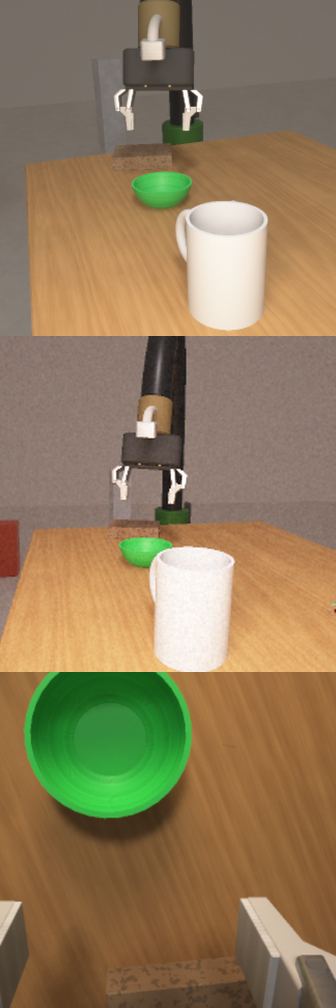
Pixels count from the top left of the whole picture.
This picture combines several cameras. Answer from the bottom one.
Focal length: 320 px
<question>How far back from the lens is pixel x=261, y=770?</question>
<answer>Along the camera's viewing axis, pixel x=261, y=770 is 7.8 in out.</answer>
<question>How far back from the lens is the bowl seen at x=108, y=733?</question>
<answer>Along the camera's viewing axis, the bowl seen at x=108, y=733 is 6.9 in out.</answer>
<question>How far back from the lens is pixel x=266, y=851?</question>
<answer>Along the camera's viewing axis, pixel x=266, y=851 is 8.3 in out.</answer>
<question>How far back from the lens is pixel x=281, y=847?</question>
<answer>Along the camera's viewing axis, pixel x=281, y=847 is 8.3 in out.</answer>
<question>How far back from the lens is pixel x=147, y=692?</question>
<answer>Along the camera's viewing axis, pixel x=147, y=692 is 6.4 in out.</answer>
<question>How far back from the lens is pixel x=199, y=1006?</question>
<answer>Along the camera's viewing axis, pixel x=199, y=1006 is 7.9 in out.</answer>
